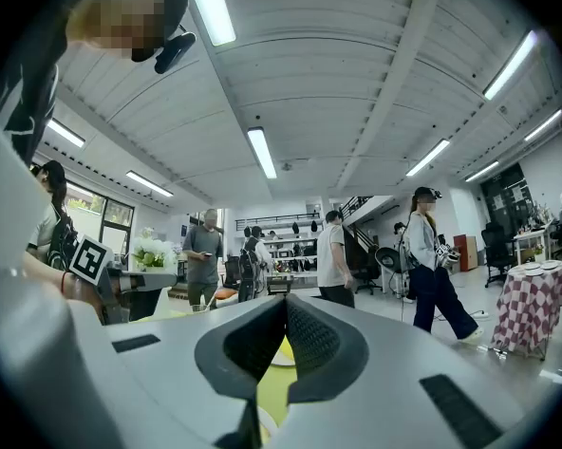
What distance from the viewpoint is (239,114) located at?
1.663 meters

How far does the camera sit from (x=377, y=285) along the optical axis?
3156 mm

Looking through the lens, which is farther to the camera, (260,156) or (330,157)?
(330,157)

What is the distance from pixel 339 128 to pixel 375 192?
2.745 m

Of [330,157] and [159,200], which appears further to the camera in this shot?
[159,200]

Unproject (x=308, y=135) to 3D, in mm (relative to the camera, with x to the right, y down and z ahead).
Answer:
(444, -1493, 2139)

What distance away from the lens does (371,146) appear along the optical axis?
228.6 cm

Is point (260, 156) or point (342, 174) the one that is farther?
point (342, 174)

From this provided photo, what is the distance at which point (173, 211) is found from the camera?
178.20 inches

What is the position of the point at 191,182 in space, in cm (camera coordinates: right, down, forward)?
(-226.2, -104.8, 321.0)

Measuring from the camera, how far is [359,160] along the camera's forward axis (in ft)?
8.216

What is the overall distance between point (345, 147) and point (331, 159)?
0.420 m

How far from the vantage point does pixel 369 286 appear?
312.0 centimetres

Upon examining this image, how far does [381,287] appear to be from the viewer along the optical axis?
2.991 metres

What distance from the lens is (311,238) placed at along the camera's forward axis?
130.43 inches

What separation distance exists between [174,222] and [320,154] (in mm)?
5483

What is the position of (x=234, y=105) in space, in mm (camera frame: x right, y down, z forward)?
(-599, -1519, 1484)

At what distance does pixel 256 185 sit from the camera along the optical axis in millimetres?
3628

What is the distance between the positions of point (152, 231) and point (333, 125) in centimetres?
541.9

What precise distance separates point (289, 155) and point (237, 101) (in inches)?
54.63

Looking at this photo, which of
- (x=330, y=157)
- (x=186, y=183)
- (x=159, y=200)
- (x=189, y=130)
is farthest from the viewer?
(x=159, y=200)

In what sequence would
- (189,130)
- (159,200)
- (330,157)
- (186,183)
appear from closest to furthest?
(189,130) → (330,157) → (186,183) → (159,200)

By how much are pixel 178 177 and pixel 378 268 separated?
5363 millimetres
